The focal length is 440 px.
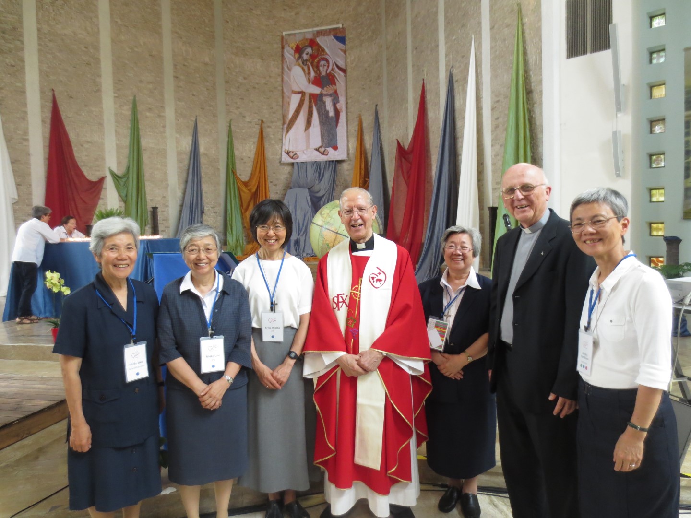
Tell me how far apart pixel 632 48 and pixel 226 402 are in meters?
5.29

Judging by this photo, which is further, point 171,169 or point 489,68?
point 171,169

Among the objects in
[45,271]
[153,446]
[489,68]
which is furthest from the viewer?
[489,68]

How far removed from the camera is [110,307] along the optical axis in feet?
6.20

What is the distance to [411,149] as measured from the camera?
32.6 feet

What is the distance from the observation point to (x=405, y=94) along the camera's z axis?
10.5 m

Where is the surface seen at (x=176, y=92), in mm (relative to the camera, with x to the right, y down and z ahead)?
(-4416, -4353, 11648)

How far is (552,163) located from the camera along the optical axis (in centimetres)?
521

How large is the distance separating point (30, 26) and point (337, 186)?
7.61 metres

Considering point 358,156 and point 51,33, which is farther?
point 358,156

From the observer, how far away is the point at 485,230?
7402 mm

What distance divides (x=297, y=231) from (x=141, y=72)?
216 inches

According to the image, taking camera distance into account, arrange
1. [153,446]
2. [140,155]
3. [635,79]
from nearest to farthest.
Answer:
[153,446] < [635,79] < [140,155]

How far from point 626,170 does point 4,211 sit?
10.1 meters

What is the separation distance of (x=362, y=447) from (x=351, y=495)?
0.29 meters

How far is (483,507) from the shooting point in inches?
100

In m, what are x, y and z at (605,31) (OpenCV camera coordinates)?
(2.75, -2.40, 4.71)

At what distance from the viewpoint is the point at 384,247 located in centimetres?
245

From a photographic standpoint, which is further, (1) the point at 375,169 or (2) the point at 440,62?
(1) the point at 375,169

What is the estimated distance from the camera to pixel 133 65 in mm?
10781

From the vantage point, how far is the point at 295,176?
1265 centimetres

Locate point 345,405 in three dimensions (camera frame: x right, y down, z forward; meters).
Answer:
(0.00, 0.75, 2.29)

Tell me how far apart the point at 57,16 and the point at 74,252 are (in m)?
6.86
